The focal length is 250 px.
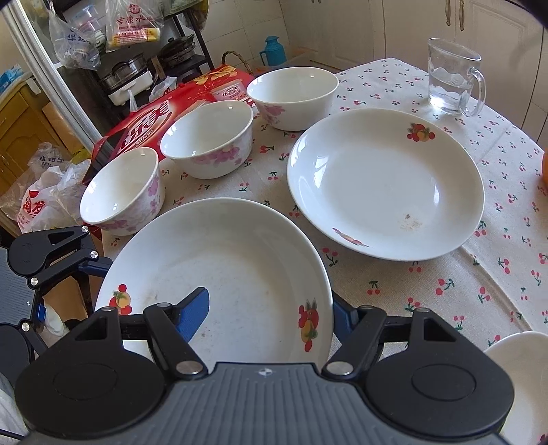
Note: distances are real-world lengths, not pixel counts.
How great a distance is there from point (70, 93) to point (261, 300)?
0.919 meters

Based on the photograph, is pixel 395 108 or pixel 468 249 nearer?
pixel 468 249

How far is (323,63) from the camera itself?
4.457ft

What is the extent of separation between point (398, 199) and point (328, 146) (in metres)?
0.089

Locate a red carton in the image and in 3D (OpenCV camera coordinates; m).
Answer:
(147,127), at (-0.255, -0.235, 0.478)

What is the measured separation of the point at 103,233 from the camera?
10.87 inches

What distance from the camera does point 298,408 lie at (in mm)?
43

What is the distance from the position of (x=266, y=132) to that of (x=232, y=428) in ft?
1.021

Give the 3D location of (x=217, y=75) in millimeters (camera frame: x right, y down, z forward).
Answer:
(-116, -390, 528)

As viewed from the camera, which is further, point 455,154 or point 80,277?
point 80,277

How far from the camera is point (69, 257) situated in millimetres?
166

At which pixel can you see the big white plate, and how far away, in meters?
(240, 260), 0.171 meters

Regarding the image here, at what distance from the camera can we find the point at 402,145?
9.16 inches

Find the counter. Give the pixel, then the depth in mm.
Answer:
(480, 274), 153 mm

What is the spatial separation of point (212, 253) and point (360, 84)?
0.345 meters

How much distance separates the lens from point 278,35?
1.386m

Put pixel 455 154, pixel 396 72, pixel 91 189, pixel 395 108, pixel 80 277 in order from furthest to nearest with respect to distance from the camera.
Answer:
pixel 80 277 → pixel 396 72 → pixel 395 108 → pixel 91 189 → pixel 455 154

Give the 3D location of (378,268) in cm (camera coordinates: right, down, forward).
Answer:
(8.8, 2.6, 18.2)

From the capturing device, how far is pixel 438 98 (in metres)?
0.255

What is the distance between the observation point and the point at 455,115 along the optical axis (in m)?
0.255
